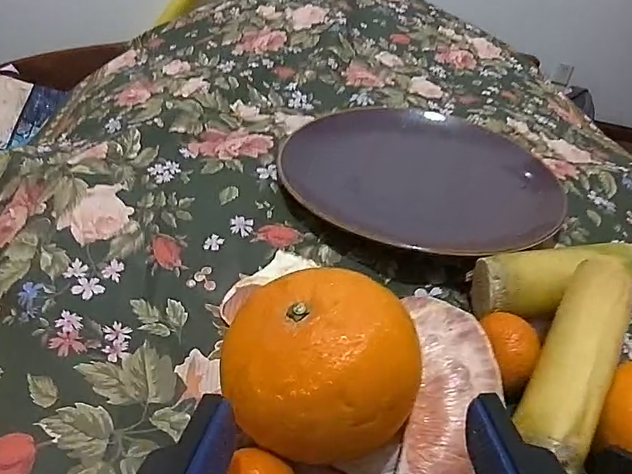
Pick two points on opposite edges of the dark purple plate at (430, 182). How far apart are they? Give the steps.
Actual size ~ 19.4 cm
Edges: (279, 152), (566, 208)
Size in the image = sqrt((566 - 279)**2 + (208 - 152)**2) = 292 px
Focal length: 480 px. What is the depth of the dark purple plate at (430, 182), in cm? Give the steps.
Distance = focal length * actual size / size in the image = 480 * 19.4 / 292 = 31.9 cm
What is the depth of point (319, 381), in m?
0.13
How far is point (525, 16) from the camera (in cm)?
144.9
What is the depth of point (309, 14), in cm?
55.0
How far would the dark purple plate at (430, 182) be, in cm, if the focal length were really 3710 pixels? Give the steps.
Distance = focal length * actual size / size in the image = 3710 * 19.4 / 292 = 246.5 cm
